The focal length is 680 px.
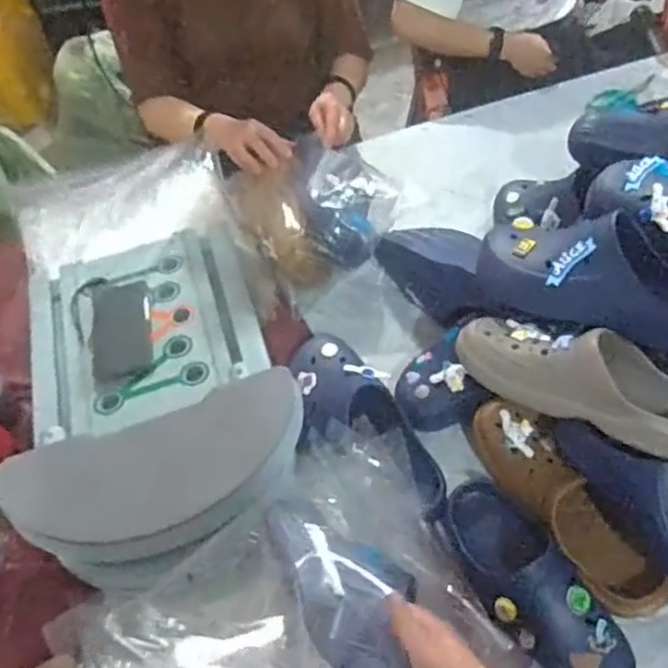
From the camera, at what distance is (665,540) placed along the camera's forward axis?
630 mm

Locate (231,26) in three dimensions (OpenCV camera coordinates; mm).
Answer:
(-172, -542, 1252)

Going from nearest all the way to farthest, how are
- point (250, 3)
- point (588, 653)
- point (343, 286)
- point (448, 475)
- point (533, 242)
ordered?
point (588, 653) < point (533, 242) < point (448, 475) < point (343, 286) < point (250, 3)

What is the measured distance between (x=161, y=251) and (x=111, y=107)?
23.85 inches

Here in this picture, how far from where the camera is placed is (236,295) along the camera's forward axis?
3.165ft

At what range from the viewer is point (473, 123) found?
1.217m

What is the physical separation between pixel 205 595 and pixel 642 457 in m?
0.473

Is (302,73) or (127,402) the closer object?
(127,402)

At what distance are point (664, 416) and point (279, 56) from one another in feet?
3.087

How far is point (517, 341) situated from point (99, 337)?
55.4cm

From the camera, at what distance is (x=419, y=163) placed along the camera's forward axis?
1.178 m

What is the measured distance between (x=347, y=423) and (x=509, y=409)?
0.623 ft

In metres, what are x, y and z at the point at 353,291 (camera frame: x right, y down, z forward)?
(0.033, -0.060, 1.000)

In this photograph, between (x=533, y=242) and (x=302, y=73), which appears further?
(x=302, y=73)

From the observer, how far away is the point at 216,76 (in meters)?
1.298

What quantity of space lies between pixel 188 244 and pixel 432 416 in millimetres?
457

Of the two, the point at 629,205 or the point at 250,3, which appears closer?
the point at 629,205

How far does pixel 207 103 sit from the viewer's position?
1.319m

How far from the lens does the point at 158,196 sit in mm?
1071

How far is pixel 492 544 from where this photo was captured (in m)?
0.720

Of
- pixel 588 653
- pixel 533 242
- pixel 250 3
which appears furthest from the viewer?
pixel 250 3

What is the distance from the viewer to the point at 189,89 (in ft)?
4.308

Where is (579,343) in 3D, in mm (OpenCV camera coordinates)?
(248, 10, 658)
